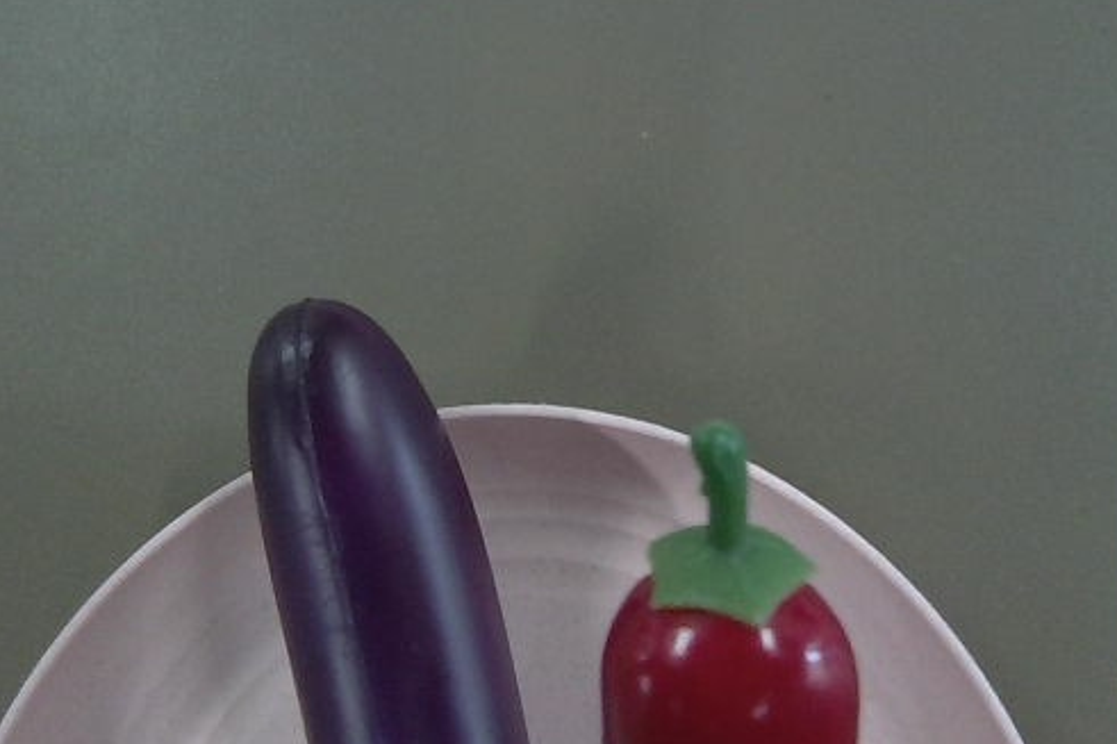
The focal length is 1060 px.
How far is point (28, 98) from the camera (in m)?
0.292
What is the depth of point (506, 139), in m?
0.278
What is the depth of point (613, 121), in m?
0.277
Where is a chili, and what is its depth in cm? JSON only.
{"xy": [729, 697], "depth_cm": 14.0}
